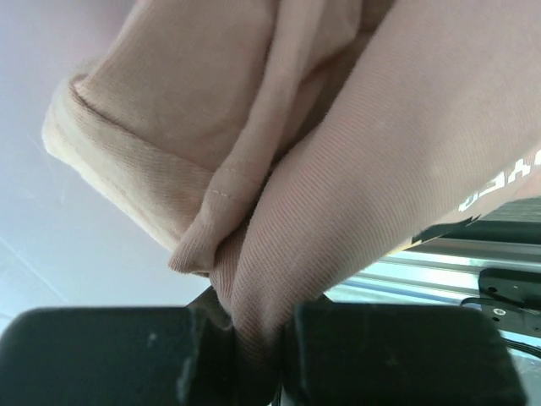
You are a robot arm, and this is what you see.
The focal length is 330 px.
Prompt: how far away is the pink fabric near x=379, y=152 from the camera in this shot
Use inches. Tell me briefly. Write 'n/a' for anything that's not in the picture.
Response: I'd estimate 3.0 inches.

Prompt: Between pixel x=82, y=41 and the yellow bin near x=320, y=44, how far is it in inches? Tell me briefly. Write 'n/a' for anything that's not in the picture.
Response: n/a

